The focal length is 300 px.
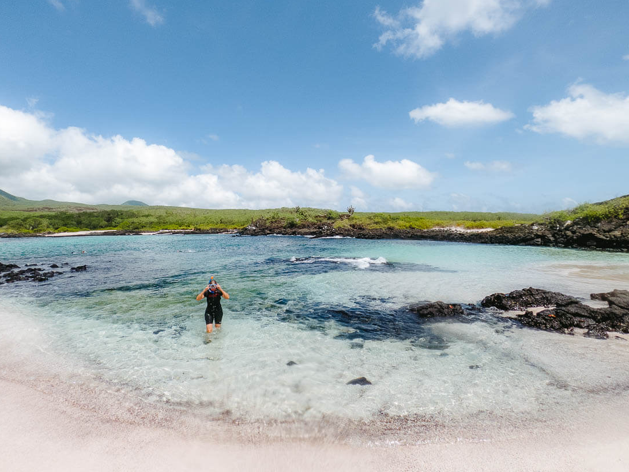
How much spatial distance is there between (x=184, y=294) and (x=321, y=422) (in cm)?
1317

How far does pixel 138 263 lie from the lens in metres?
30.8

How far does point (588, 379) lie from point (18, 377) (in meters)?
15.3

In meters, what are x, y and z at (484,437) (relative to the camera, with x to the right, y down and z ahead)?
(3.16, 3.82, 6.51)

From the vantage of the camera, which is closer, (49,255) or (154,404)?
(154,404)

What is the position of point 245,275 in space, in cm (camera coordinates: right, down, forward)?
(-563, 306, 2381)

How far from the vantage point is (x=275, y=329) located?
12280mm

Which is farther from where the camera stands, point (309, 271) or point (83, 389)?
point (309, 271)

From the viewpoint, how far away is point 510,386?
28.0 feet

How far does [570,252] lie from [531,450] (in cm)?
3963

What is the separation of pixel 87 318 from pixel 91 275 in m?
13.7

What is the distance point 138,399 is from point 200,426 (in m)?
2.08

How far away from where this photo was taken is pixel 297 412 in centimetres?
719

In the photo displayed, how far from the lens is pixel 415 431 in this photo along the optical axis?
6641mm

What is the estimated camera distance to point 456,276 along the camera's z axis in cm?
2335

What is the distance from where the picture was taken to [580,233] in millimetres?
40748

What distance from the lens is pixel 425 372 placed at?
30.1ft

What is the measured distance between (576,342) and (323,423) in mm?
9719

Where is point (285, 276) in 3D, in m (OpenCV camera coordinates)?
(-2.45, 3.05, 23.14)

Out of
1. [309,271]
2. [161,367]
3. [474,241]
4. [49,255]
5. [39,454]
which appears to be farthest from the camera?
[474,241]

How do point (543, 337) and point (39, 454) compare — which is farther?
point (543, 337)

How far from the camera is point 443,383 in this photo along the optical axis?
860 cm

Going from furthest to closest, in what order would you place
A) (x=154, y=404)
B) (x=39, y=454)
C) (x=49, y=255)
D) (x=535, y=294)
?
(x=49, y=255) > (x=535, y=294) > (x=154, y=404) > (x=39, y=454)
